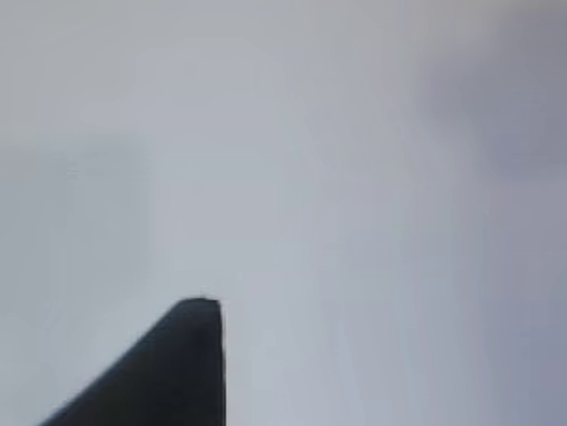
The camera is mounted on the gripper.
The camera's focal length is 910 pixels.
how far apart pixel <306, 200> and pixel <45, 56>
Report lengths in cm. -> Roughly 10.9 centimeters in a straight line.
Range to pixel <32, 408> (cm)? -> It's 32.7 centimeters away.
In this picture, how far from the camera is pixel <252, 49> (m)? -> It's about 0.333 meters away.
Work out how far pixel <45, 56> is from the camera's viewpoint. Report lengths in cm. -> The camera is 34.1 centimeters from pixel <45, 56>.
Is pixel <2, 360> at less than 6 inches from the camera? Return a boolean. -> false
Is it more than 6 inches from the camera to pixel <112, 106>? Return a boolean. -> true
